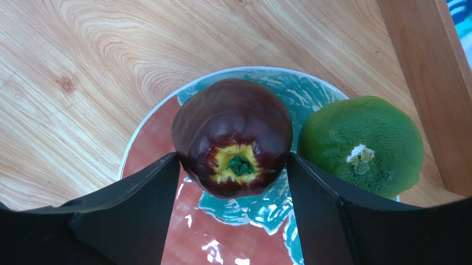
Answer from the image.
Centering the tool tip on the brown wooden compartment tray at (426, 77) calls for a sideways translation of 6.0 inches to the right.
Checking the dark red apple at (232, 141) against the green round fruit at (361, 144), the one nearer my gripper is the dark red apple.
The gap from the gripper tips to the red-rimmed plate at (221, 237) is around 3.4 inches.
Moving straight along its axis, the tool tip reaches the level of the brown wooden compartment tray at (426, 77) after 2.7 inches.
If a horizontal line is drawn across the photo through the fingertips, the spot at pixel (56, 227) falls below it.
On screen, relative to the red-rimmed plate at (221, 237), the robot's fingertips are higher.
